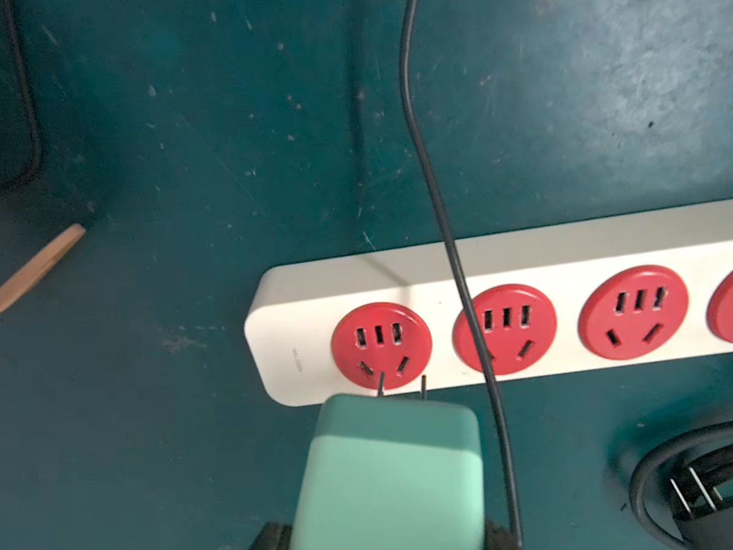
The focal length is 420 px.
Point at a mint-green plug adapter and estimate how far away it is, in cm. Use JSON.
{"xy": [386, 542], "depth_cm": 8.0}
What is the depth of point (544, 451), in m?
0.226
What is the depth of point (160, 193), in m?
0.148
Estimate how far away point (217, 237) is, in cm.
15.8
